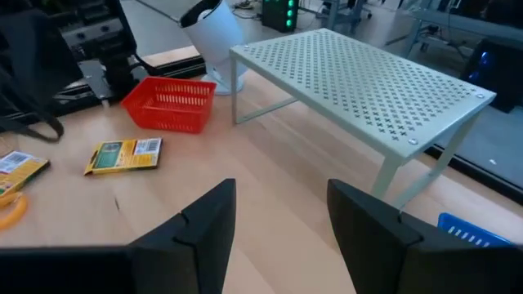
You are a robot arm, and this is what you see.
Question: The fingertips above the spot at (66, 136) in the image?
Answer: No.

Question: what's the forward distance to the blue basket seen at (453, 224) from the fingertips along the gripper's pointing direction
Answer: 16.7 cm.

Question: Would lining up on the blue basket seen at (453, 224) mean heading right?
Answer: Yes.

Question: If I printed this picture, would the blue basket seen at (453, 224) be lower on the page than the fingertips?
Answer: Yes.

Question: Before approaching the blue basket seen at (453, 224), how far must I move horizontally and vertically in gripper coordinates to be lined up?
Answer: 22.0 cm right, 14.4 cm down.

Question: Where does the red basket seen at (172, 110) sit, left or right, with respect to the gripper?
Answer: Left.

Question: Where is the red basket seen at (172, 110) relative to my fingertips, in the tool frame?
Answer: 16.7 cm left, 5.0 cm down, 36.3 cm forward.

